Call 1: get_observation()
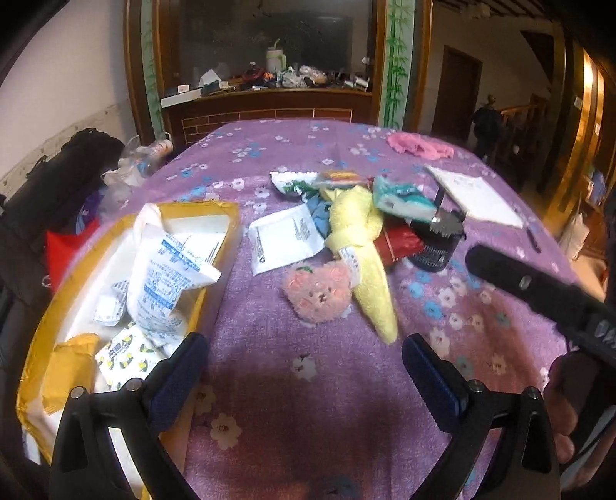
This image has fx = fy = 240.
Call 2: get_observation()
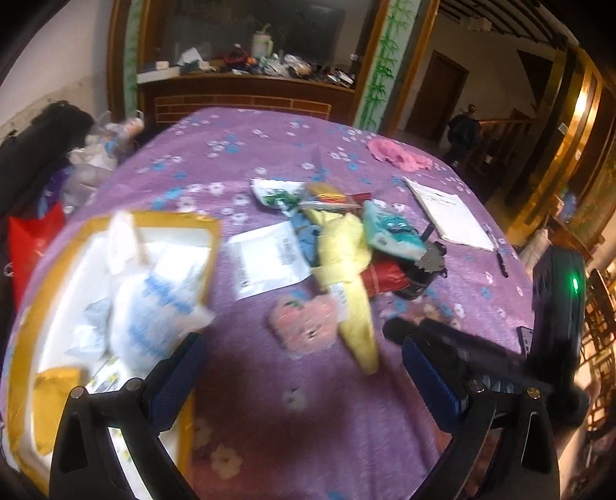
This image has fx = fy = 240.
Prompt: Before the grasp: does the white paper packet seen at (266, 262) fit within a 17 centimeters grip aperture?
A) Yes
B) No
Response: A

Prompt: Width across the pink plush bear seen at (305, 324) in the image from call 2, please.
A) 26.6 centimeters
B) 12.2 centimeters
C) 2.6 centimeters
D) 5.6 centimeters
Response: D

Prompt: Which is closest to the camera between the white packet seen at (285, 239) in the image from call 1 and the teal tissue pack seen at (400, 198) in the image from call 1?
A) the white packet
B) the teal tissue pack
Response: B

